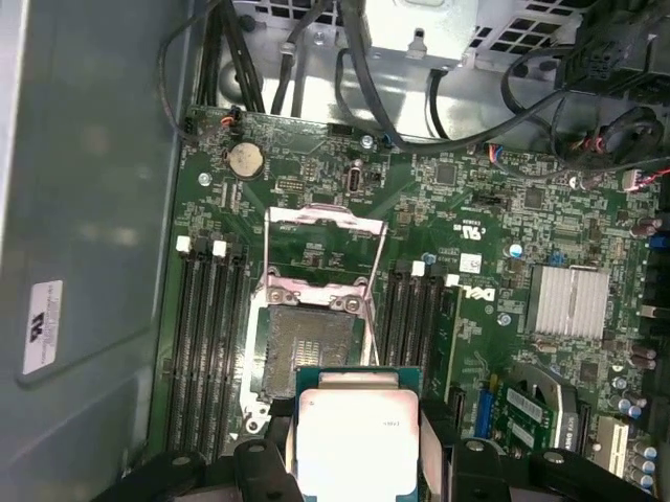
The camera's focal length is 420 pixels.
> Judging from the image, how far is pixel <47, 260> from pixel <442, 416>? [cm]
14.0 centimetres
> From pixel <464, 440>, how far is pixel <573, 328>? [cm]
18.3 centimetres
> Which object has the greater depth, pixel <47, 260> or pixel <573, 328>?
Pixel <573, 328>
